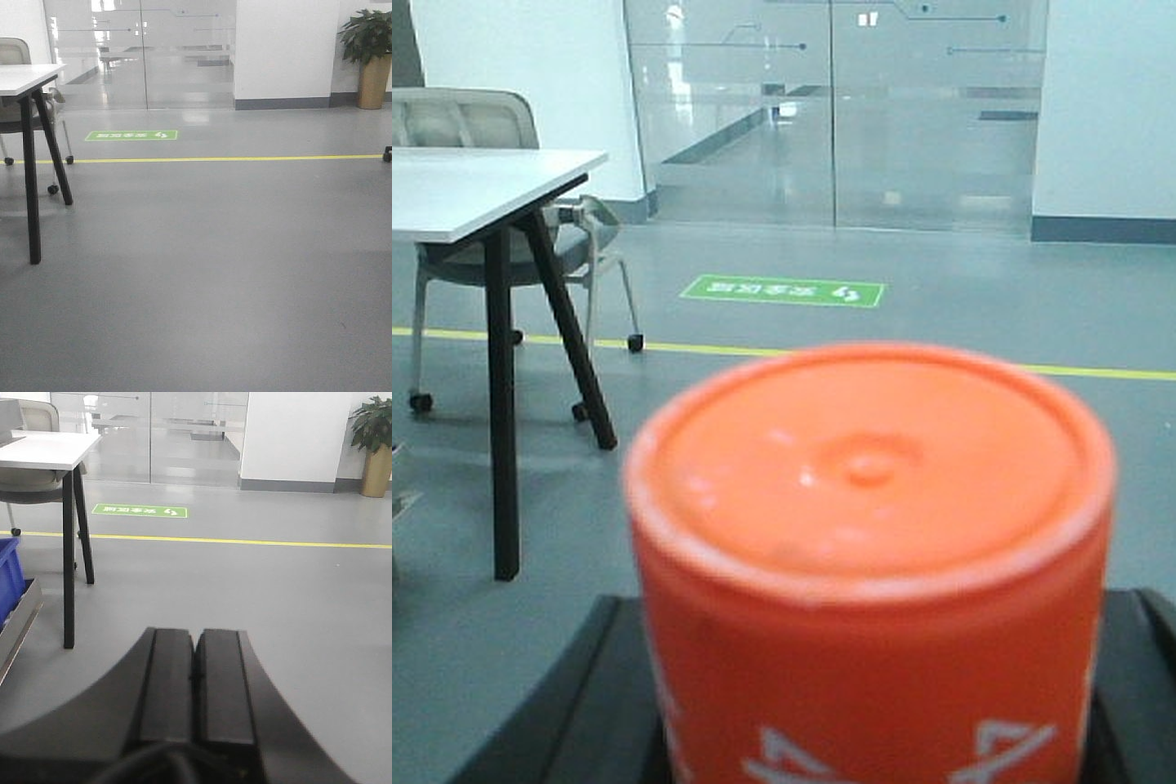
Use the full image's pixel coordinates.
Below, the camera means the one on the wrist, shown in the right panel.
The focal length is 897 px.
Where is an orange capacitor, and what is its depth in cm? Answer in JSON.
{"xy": [869, 601], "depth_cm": 6.7}
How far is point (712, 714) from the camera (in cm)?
7.6
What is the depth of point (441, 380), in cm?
267.0
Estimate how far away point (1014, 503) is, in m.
0.075
